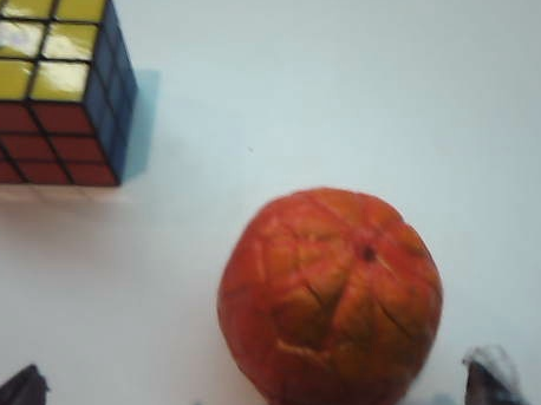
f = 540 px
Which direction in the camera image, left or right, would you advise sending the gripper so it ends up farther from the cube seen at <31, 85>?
Right
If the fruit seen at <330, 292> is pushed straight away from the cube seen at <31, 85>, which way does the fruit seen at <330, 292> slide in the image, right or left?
Right
